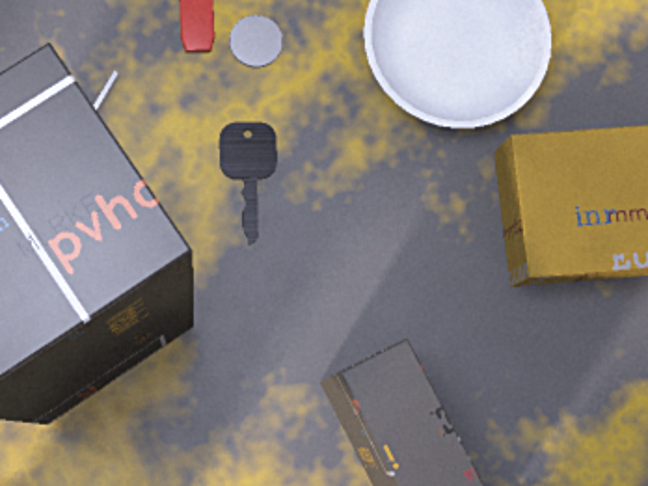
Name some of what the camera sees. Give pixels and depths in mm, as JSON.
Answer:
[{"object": "box", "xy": [421, 470], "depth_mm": 412}, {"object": "key", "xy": [248, 164], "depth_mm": 492}]

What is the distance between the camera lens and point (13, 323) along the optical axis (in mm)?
281

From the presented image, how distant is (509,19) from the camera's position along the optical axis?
0.51 m

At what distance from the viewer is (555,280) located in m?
0.49

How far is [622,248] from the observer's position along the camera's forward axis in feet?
1.56

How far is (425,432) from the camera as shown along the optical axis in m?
0.41

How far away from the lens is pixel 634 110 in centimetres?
52.0

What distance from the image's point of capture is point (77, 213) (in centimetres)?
28.8
